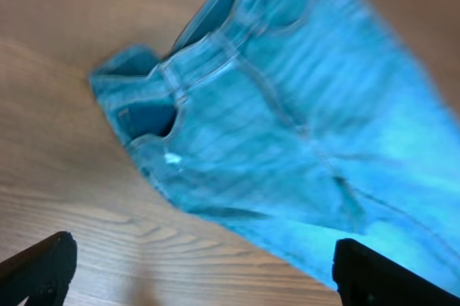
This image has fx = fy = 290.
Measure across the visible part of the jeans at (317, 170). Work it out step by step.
Actual span ≈ 39.7 cm
Edges: (231, 230), (434, 89)
Span in the image = √((434 - 231)² + (230 - 89)²) = 247 px
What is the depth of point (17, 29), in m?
0.341
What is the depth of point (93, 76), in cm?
35.6
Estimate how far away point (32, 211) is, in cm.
36.8
